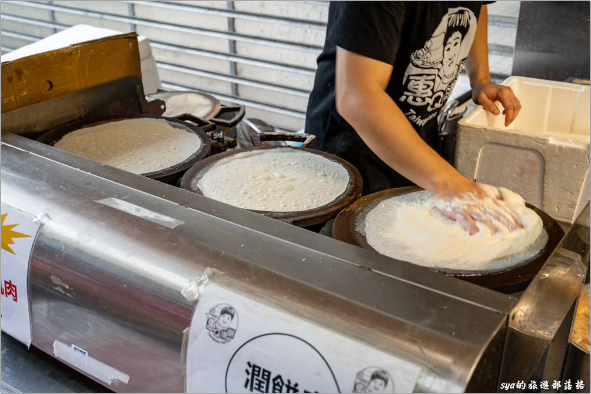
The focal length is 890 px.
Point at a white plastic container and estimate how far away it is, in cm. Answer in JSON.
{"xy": [533, 146], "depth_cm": 210.8}
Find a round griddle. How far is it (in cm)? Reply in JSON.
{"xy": [474, 276], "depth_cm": 158.9}
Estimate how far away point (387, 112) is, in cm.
190.3
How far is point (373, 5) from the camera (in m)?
1.914
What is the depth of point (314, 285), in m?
1.487
